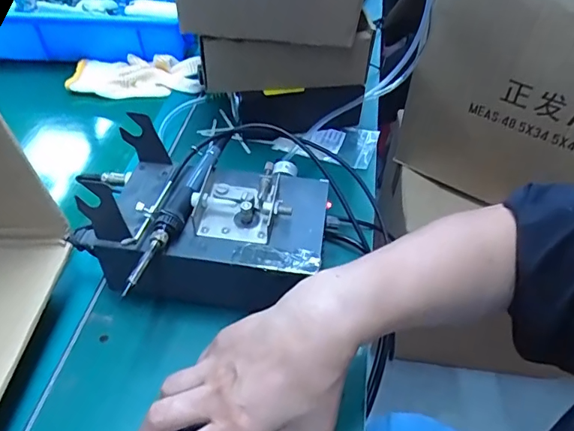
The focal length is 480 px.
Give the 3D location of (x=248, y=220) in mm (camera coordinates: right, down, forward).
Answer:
(-33, 4, 414)

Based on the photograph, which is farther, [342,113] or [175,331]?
[342,113]

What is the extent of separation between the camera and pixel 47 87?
2.211 ft

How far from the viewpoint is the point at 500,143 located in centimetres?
84.5

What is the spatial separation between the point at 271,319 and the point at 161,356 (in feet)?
0.47

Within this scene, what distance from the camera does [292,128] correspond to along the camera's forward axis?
608 millimetres

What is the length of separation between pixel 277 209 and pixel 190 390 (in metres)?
0.16

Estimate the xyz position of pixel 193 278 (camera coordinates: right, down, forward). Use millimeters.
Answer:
(-79, 54, 408)

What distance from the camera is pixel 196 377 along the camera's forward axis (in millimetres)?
323

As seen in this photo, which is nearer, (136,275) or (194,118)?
(136,275)

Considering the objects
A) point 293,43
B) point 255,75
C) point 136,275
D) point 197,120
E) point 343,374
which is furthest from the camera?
point 197,120

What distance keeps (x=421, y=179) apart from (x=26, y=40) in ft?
2.47

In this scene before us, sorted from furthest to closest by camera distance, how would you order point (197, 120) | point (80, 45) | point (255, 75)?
point (80, 45), point (197, 120), point (255, 75)

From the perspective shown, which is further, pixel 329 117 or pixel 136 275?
pixel 329 117

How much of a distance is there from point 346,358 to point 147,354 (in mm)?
193

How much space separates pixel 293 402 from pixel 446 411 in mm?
955

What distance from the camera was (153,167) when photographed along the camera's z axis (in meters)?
0.46

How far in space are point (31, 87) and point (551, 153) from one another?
81.9cm

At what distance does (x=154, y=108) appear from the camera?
0.68m

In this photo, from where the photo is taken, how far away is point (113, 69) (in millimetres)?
710

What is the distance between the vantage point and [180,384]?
32.6 centimetres

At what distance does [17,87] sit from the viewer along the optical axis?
67.1 centimetres

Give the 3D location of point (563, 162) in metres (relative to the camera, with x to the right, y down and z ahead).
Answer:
(0.463, -0.089, 0.803)
